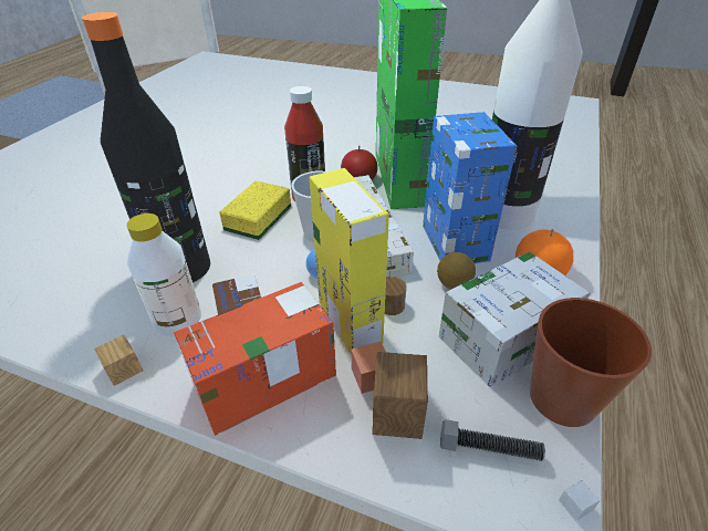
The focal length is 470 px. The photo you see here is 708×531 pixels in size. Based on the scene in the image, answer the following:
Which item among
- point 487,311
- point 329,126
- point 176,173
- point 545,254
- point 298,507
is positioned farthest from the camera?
point 298,507

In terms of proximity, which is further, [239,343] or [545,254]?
[545,254]

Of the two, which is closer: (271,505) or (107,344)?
(107,344)

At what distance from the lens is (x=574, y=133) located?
3.021 feet

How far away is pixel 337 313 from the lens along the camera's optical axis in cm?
51.1

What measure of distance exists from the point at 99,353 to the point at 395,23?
1.652 feet

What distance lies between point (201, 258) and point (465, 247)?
0.334 meters

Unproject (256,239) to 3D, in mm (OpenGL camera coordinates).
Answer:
(-139, 37, -671)

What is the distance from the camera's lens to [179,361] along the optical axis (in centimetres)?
50.8

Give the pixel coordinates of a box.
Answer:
(502, 315)

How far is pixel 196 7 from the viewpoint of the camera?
5.216ft

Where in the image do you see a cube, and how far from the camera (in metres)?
(118, 360), 0.472 metres

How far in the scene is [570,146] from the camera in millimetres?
878

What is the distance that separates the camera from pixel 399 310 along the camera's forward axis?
554 mm

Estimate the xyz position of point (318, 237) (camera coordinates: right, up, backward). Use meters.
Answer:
(-0.038, 0.029, -0.495)

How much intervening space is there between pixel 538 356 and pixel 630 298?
1364mm

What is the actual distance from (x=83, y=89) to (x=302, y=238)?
86.50 inches

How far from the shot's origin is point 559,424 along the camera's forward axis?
446 millimetres

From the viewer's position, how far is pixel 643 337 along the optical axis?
15.97 inches
